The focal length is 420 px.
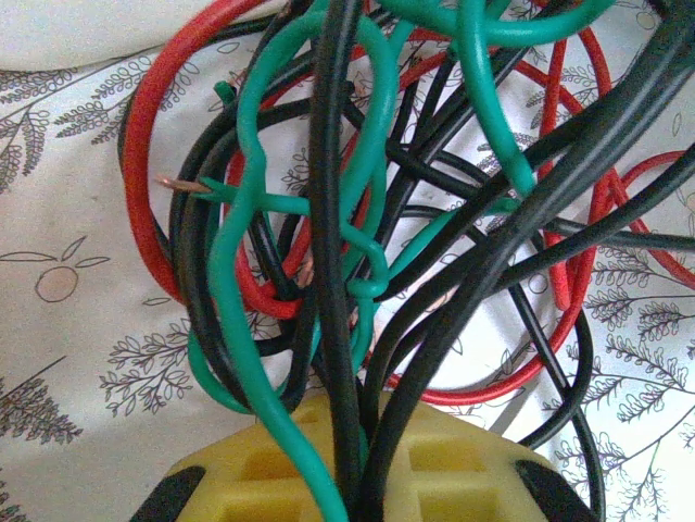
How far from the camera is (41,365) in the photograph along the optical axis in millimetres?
88

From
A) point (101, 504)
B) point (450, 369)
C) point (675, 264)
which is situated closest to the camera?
point (101, 504)

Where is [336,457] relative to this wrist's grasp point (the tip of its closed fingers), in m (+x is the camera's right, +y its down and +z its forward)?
(-0.004, -0.008, -0.038)

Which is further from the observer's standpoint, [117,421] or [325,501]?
[117,421]

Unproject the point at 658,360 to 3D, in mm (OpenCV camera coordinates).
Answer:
(86, 28, 118)

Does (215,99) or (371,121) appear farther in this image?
(215,99)

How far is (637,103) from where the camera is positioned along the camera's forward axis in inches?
1.69

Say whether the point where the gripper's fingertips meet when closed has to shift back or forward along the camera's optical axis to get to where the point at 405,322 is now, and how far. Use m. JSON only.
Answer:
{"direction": "back", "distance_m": 0.025}

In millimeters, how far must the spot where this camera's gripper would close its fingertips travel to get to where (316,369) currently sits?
14

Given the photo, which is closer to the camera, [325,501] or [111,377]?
[325,501]

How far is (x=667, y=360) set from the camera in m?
0.118

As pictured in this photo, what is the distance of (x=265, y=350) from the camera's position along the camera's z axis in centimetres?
9.3

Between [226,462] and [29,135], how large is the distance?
0.296 ft

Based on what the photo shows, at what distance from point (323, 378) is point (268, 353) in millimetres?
13

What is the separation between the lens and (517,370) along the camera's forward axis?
0.356 ft

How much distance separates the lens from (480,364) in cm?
10.7

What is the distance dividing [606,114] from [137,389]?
96 mm

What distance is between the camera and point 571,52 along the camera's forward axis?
0.468 feet

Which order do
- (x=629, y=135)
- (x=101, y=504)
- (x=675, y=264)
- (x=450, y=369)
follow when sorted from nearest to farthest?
1. (x=629, y=135)
2. (x=101, y=504)
3. (x=450, y=369)
4. (x=675, y=264)

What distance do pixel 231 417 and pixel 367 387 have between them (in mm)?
36

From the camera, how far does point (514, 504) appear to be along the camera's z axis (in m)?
0.057

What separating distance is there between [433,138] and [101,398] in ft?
0.302

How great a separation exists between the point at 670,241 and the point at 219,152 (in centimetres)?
9.3

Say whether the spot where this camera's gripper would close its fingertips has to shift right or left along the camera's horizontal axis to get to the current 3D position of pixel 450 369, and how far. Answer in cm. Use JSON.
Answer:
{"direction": "right", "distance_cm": 2.3}

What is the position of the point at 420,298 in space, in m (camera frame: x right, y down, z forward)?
(0.011, 0.006, 0.066)

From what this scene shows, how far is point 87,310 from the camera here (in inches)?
3.64

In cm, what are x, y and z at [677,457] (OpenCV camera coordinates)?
(8.6, 5.2, 11.1)
